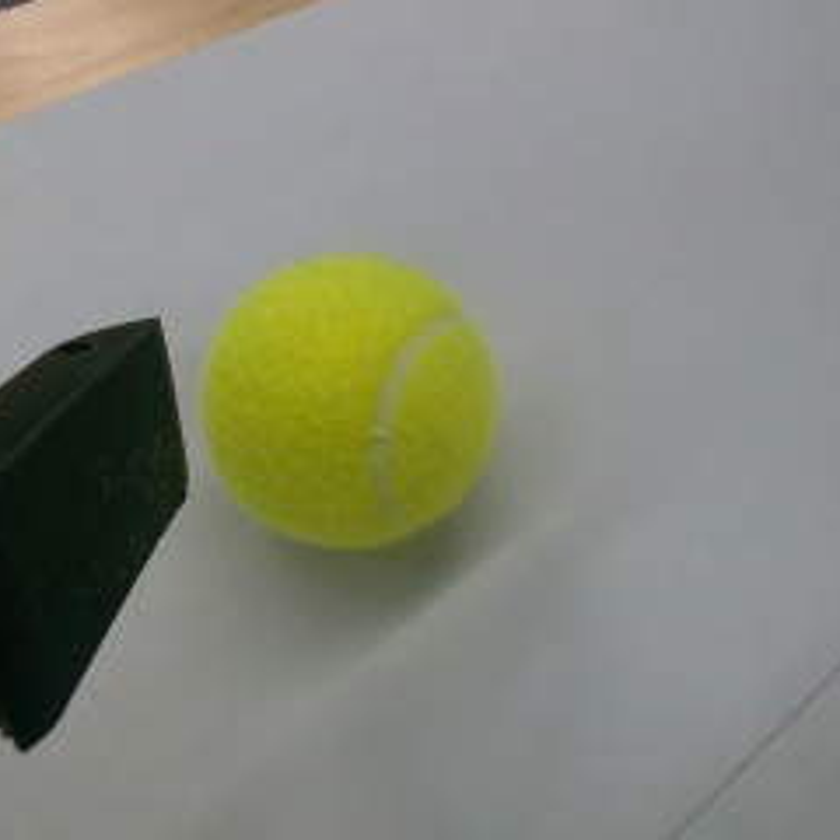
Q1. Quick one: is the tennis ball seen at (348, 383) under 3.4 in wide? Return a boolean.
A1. True

